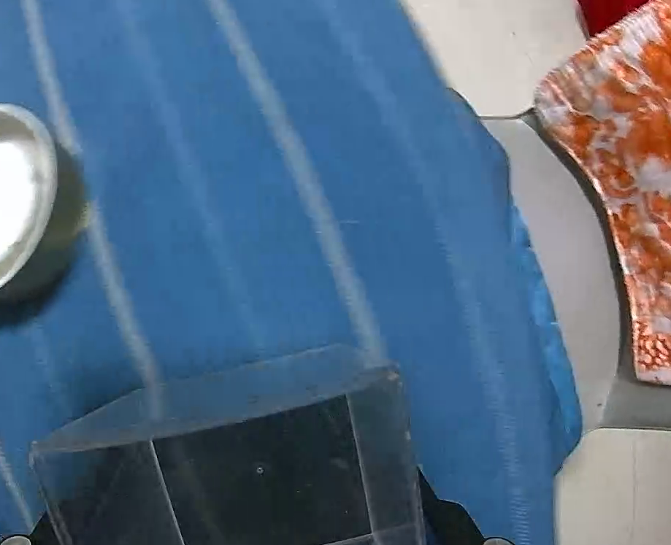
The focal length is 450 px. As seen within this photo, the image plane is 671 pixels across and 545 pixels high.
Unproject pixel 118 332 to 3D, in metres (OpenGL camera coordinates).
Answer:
(-0.074, -0.019, -0.142)

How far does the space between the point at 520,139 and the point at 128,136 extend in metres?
0.465

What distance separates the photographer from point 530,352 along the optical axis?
156 millimetres

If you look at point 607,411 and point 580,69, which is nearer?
point 580,69

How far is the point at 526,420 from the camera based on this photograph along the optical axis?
0.506 feet

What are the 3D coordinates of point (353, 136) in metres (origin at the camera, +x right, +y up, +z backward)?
(0.008, 0.048, -0.153)

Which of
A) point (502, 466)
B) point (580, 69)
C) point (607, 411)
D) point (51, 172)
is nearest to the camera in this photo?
point (51, 172)

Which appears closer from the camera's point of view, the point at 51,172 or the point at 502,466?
the point at 51,172

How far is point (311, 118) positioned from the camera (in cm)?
15.2

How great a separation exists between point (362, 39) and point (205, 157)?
0.076 metres

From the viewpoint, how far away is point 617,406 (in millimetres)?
468

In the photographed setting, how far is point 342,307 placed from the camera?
148 mm

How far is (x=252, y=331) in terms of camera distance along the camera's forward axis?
145mm

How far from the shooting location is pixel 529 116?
49.2 cm

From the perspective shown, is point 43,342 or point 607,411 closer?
point 43,342

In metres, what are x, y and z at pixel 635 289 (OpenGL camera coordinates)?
(0.366, -0.004, -0.458)

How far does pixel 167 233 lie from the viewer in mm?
145

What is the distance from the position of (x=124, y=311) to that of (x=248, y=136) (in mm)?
75

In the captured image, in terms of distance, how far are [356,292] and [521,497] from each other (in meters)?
0.105

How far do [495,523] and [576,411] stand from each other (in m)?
0.386

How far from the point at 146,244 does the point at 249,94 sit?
65 millimetres

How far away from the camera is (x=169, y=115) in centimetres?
14.9

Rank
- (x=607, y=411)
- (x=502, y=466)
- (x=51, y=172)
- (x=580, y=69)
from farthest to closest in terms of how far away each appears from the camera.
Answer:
1. (x=607, y=411)
2. (x=580, y=69)
3. (x=502, y=466)
4. (x=51, y=172)
